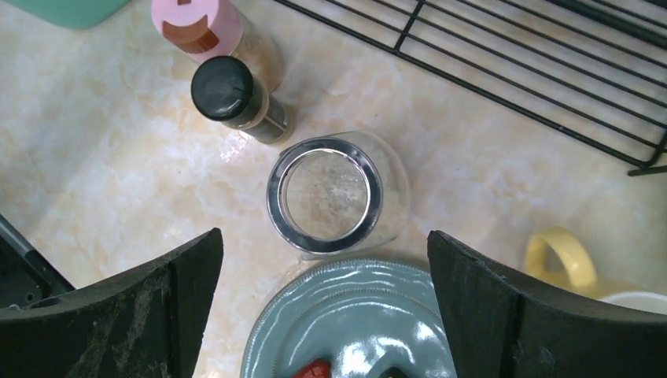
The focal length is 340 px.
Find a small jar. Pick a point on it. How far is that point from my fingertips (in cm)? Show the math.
Where the fingertips would meet: pixel (324, 238), depth: about 14.9 cm
Small jar: pixel (232, 100), depth: about 20.5 cm
Ahead = object depth - fingertip depth = 20.5 - 14.9 = 5.6 cm
Right of the fingertips: about -5.7 cm
Down from the fingertips: about -7.5 cm
Straight-line distance = sqrt(ahead^2 + right^2 + down^2) = sqrt(5.6^2 + (-5.7)^2 + (-7.5)^2) = 11.0 cm
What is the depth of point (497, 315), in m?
0.088
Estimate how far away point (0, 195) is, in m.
0.354
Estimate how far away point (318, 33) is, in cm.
30.6
